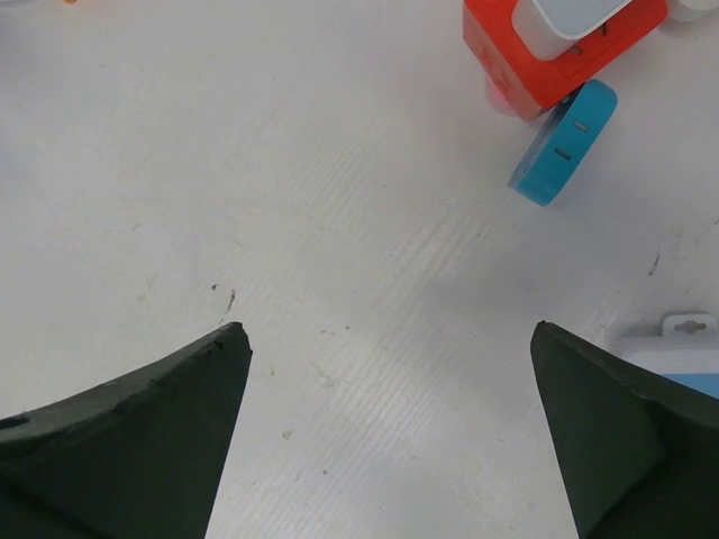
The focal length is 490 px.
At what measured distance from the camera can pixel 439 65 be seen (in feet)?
0.946

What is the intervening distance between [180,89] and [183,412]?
0.987 ft

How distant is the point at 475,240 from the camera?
28.4 centimetres

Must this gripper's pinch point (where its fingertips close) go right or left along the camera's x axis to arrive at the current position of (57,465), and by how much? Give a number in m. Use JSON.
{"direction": "left", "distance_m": 0.051}

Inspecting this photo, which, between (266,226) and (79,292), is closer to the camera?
(266,226)

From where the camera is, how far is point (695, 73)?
244mm

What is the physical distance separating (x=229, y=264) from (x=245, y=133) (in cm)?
8.9

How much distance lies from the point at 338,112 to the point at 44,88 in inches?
9.58

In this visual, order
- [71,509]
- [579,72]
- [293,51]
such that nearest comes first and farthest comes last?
[71,509], [579,72], [293,51]

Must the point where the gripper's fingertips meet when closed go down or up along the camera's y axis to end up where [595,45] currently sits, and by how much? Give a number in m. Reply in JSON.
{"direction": "up", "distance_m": 0.108}

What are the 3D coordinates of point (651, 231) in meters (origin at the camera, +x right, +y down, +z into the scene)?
(0.159, -0.021, 0.253)

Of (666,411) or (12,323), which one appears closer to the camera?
(666,411)

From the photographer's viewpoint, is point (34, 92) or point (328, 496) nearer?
point (328, 496)

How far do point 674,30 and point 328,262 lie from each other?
0.235 metres

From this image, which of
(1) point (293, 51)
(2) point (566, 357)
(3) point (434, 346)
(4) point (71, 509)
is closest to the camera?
(4) point (71, 509)

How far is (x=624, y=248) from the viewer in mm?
258

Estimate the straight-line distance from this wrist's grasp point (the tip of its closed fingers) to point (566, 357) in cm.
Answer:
5.3

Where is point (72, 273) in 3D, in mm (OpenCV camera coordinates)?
(-218, 3, 385)

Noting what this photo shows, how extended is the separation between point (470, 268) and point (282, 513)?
210 millimetres

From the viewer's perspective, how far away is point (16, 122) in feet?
1.305

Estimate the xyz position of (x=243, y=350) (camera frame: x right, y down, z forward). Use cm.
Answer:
(-3.4, 2.4, 14.7)

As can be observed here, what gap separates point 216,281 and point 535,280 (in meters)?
0.212

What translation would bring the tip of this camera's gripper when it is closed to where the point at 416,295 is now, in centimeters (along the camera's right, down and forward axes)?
(2.5, -0.3, 14.8)

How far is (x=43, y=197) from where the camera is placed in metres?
0.392

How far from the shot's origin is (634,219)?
10.06 inches

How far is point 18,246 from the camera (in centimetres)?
40.2

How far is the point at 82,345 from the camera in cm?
38.4
